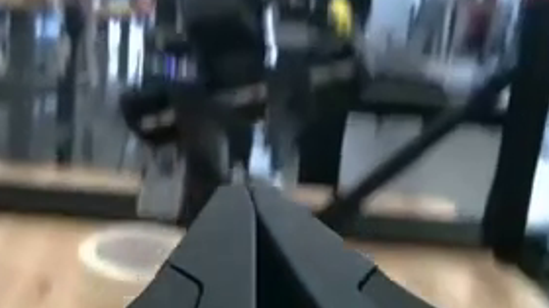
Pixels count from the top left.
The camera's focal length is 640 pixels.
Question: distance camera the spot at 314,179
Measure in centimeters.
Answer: Its depth is about 132.2 cm.

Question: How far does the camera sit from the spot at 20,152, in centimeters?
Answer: Roughly 231.8 cm from the viewpoint.

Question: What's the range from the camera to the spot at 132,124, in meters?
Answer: Roughly 0.501 m from the viewpoint.

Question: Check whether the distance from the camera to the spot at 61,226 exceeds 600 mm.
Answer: yes

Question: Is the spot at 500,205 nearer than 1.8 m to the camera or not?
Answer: yes

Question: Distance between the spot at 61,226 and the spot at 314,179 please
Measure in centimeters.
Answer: About 67.5 cm apart.

